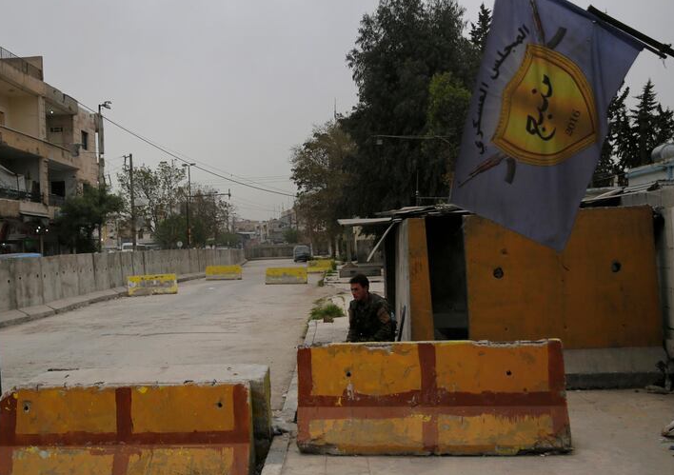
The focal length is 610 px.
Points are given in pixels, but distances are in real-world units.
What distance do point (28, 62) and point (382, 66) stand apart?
2265cm

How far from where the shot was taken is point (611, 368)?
727 centimetres

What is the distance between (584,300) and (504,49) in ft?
13.5

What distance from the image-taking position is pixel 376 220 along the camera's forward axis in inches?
395

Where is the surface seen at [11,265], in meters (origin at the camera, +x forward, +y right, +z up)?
(18.28, -9.66, -0.82)

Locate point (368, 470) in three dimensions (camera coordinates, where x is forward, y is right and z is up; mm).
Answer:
(4767, 248, -1808)

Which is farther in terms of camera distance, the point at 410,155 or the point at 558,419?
the point at 410,155

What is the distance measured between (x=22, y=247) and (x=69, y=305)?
18.3m

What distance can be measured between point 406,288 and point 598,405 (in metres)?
2.82

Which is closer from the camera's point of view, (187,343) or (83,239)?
(187,343)

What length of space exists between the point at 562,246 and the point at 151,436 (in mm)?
3488

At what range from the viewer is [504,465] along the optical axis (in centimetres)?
481

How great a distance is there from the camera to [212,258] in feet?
169

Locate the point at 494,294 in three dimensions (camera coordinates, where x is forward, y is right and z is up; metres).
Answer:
(7.60, 1.96, -0.71)

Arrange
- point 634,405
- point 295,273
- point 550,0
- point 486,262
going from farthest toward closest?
point 295,273 > point 486,262 > point 634,405 > point 550,0

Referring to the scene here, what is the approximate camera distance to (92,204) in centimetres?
3896

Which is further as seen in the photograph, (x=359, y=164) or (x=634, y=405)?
(x=359, y=164)

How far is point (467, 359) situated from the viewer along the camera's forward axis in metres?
5.16

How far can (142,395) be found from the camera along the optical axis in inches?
192

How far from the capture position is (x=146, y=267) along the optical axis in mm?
33722

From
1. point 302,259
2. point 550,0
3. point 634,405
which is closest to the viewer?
point 550,0

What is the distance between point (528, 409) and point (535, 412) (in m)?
0.06

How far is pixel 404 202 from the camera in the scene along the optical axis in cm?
3631
